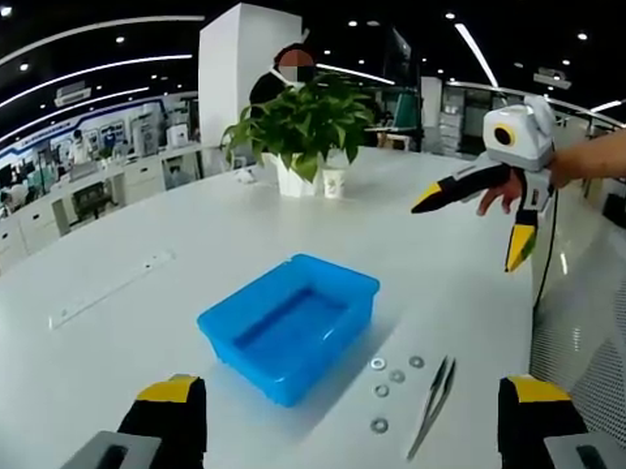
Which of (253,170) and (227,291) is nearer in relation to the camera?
(227,291)

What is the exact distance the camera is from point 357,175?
3.311ft

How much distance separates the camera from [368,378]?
0.765 ft

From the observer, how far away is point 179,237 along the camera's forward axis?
0.566 m

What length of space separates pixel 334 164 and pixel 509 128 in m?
0.514

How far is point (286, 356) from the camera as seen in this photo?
264 mm

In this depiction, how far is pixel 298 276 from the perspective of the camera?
357 mm

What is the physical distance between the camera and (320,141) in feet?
2.162

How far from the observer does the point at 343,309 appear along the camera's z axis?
12.85 inches

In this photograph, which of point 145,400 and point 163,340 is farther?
point 163,340

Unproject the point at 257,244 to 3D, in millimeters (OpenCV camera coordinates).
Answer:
(-105, 17, 513)

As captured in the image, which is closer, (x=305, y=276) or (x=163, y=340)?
(x=163, y=340)

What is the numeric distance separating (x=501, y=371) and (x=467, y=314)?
9.8 centimetres

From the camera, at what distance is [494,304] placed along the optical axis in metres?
0.308

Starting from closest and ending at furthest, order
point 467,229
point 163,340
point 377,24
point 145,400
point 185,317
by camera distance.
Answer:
point 145,400 < point 163,340 < point 185,317 < point 467,229 < point 377,24

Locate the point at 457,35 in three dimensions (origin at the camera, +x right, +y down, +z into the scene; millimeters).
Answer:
(2277, -3525, 3328)

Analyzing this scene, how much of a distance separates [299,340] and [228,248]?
0.279 m

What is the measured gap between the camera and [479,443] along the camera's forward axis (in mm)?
147

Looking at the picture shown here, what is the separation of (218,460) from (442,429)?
0.192 meters

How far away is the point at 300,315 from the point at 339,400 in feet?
0.409

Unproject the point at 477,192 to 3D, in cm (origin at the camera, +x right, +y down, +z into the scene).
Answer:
(19.1, -5.4, 27.9)

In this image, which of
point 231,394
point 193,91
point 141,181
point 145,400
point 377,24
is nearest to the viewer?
point 145,400
